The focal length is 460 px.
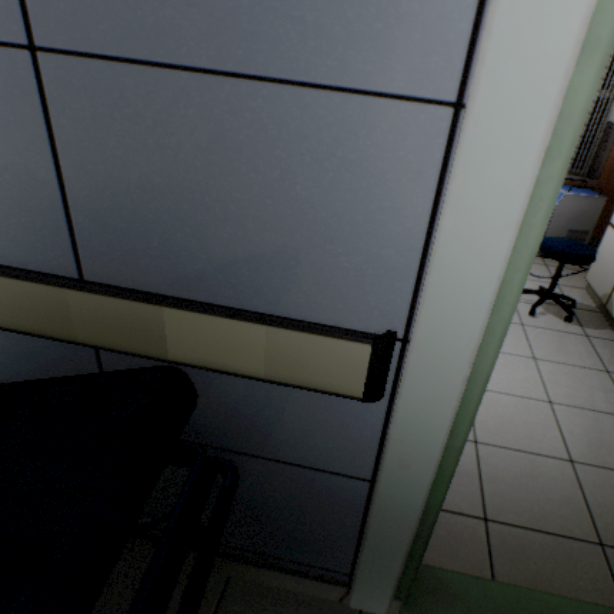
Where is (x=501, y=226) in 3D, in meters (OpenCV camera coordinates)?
(0.37, -0.15, 0.87)

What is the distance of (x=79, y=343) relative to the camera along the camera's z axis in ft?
3.98

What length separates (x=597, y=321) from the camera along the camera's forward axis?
374 centimetres

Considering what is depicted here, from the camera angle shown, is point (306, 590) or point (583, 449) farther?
point (583, 449)

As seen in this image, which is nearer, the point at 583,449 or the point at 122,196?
the point at 122,196

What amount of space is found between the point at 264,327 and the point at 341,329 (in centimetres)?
18

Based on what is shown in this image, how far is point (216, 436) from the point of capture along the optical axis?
1.34 m

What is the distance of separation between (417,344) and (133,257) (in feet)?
2.29

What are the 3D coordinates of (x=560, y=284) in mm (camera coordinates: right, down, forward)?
(2467, -199, 4373)

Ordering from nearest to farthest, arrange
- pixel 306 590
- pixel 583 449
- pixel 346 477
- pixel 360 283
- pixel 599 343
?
pixel 360 283, pixel 346 477, pixel 306 590, pixel 583 449, pixel 599 343

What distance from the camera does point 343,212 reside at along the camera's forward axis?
0.96 m

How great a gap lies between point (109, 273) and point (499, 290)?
912mm

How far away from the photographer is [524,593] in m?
1.61

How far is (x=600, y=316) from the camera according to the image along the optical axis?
384 centimetres

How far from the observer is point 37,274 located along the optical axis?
1164 millimetres

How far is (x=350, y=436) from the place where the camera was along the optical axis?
4.02 ft

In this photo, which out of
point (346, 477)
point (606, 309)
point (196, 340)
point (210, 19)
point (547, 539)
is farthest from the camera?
point (606, 309)

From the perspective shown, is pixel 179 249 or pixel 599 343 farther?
pixel 599 343

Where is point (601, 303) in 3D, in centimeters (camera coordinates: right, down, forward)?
(259, -2, 391)

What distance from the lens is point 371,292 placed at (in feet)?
3.35

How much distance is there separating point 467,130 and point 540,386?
8.29 ft

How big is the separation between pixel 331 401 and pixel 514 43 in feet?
2.75

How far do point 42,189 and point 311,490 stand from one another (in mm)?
1064
